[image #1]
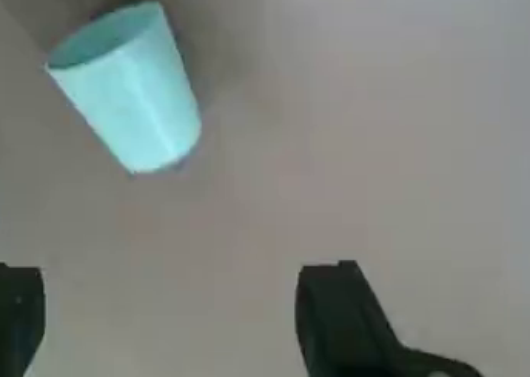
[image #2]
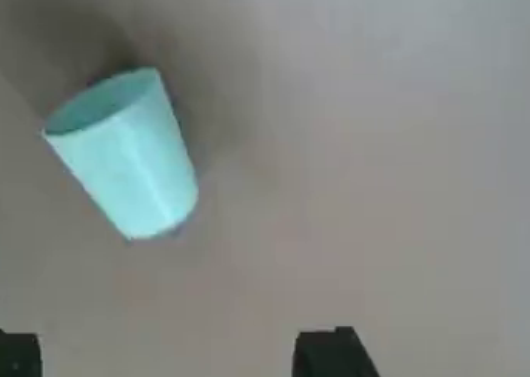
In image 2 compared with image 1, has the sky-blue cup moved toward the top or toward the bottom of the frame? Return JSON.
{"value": "toward the bottom"}

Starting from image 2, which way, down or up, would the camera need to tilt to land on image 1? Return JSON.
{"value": "down"}

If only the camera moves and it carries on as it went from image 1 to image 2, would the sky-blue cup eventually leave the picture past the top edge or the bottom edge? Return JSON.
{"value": "the bottom edge"}

